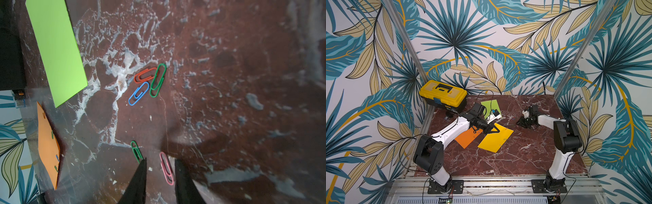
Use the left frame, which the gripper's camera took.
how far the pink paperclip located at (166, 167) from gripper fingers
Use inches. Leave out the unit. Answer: 0.5
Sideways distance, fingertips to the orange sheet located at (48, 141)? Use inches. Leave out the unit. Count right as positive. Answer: -11.7
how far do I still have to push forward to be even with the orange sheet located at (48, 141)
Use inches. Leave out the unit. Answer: 6.3
